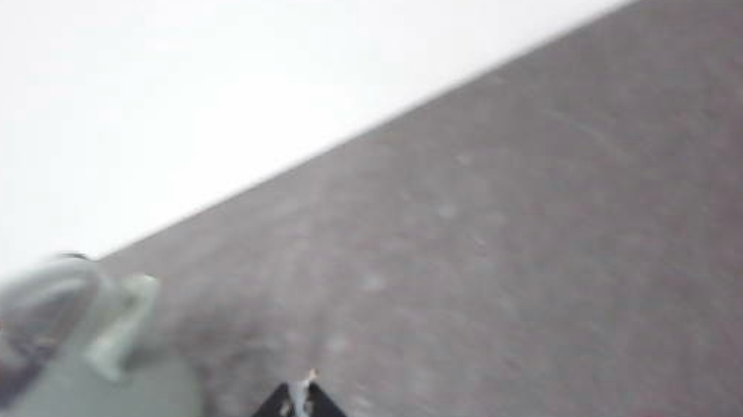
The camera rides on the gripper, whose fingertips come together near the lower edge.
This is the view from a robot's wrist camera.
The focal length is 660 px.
gripper lateral delta to the steamer located at (37,408) (millimeters):
left by 132
forward distance from the fingertips along the approach axis to the steamer located at (37,408) (millimeters):
177
Vertical end effector aim correction toward the steamer located at (37,408) (wrist cam):
down
